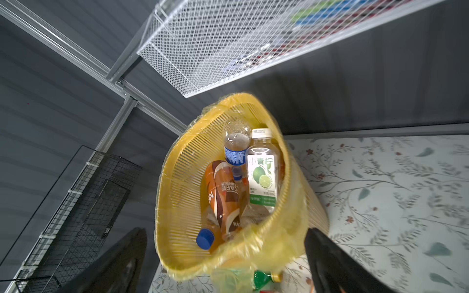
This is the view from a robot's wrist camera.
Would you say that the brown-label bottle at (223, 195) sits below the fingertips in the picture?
No.
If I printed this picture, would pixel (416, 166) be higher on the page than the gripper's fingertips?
Yes.
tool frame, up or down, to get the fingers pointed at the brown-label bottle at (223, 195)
Move down.
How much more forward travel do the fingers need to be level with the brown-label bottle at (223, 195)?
16.6 centimeters or so.
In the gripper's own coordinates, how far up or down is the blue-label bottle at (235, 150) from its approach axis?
Move the gripper 7.6 centimeters down.
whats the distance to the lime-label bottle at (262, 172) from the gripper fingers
About 23.3 centimeters from the lime-label bottle at (262, 172).
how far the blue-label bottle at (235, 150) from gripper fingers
That's about 24.6 centimeters.
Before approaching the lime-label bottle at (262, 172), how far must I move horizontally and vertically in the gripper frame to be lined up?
Go 7.3 centimeters right and 10.2 centimeters down.
